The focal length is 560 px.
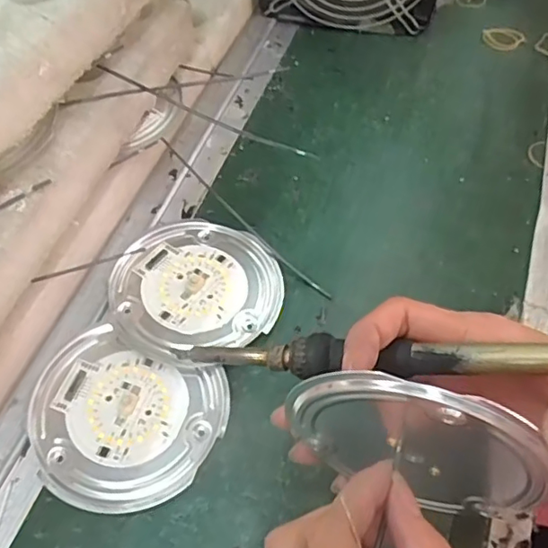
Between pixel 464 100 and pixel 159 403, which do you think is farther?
pixel 464 100

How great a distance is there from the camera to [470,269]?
365 millimetres

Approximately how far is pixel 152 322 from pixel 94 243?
6.6cm

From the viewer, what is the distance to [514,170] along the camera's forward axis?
0.414m

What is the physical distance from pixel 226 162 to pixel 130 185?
7.8cm

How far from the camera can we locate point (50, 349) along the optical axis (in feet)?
1.071

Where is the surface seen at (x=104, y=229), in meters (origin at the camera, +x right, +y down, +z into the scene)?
(-0.108, -0.028, 0.358)

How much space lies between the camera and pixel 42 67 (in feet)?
0.934

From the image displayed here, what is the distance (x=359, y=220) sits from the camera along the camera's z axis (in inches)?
15.19

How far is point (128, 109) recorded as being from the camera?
0.359m

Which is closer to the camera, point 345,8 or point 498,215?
point 498,215

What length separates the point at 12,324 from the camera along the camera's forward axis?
0.985 ft

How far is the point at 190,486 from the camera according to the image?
28.7 centimetres

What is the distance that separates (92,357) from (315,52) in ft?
1.085

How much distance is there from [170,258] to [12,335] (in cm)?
10.3

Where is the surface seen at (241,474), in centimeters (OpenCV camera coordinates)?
(-1.7, 10.5, 29.3)

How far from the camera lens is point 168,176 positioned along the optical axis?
40.0cm

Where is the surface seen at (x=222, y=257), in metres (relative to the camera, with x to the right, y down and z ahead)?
(-0.033, -0.011, 0.361)

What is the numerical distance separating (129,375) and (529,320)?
239mm

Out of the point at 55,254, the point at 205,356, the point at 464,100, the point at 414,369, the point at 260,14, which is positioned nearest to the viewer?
the point at 414,369

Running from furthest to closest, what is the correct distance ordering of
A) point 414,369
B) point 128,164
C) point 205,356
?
point 128,164
point 205,356
point 414,369

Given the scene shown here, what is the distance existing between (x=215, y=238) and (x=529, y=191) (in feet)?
0.740
